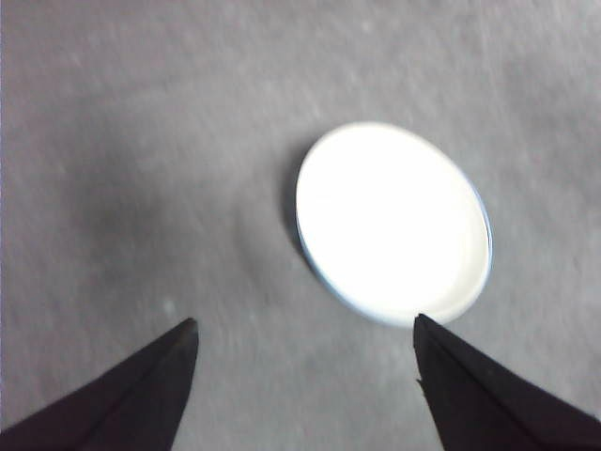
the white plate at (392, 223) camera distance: 43.2 centimetres
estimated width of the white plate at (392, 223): 21.1 centimetres
